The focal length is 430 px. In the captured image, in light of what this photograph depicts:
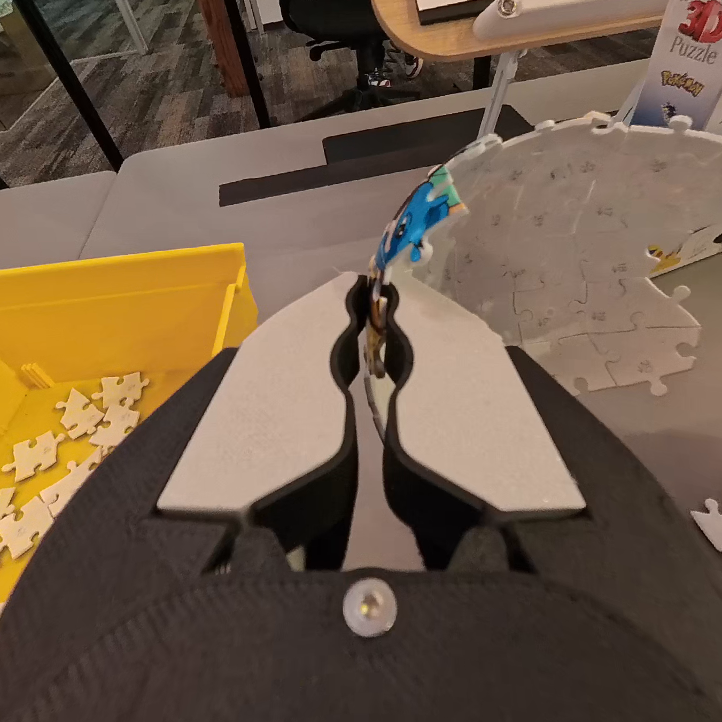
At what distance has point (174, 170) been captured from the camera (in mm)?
532

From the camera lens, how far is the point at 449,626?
0.169ft

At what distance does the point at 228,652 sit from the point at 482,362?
2.51 inches

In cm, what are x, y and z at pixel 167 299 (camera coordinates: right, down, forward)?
(-12.5, -4.3, 27.9)

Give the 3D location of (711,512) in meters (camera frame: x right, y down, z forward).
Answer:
(0.182, 0.075, 0.230)

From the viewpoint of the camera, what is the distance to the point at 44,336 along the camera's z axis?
0.302 meters

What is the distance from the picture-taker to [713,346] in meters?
0.286

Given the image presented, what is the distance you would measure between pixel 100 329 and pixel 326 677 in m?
0.310

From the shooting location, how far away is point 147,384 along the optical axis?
1.075 feet

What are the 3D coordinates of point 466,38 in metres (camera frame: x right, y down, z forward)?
(0.070, -0.218, 0.259)

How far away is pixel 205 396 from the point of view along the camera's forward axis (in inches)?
3.32

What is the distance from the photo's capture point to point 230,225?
44.3 centimetres

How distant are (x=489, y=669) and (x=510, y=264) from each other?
0.539ft

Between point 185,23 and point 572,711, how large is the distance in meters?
4.931

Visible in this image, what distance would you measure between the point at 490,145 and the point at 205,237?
0.369 meters

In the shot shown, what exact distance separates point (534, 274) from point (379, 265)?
0.326ft

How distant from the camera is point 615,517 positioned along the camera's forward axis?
6.4 cm

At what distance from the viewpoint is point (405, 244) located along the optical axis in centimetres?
11.1
